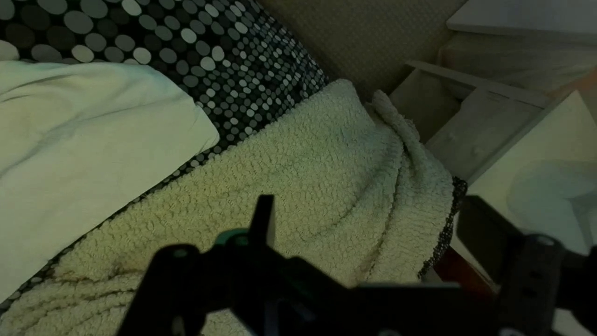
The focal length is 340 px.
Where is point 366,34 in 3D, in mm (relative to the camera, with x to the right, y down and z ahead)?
(225, -464, 1183)

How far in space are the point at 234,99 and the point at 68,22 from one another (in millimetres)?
226

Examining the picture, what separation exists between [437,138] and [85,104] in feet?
2.60

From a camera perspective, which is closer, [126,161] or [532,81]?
[126,161]

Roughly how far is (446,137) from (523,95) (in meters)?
0.19

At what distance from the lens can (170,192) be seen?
0.52m

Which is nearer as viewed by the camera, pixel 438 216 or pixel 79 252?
pixel 79 252

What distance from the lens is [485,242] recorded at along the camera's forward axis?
136 mm

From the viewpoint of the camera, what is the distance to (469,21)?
115.2 cm

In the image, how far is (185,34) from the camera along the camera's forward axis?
50.1cm

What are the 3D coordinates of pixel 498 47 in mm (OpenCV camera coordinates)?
(620, -383, 1079)

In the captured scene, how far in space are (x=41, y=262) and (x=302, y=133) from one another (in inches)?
17.56

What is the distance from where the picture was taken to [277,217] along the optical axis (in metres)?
0.56

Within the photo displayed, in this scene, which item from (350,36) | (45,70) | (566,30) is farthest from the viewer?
(350,36)

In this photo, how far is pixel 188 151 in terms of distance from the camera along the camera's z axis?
512mm

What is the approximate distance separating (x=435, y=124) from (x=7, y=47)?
3.425ft

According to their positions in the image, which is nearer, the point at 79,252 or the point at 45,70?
the point at 45,70

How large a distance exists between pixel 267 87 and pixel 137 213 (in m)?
0.28

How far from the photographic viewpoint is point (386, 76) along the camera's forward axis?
1265 mm

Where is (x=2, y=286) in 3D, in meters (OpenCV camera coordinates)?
(-0.446, 0.176, 0.511)

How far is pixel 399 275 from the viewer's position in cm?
65.1

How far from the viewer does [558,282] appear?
0.09 m

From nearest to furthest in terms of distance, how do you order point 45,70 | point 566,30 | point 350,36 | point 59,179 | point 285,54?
point 45,70 < point 59,179 < point 285,54 < point 566,30 < point 350,36
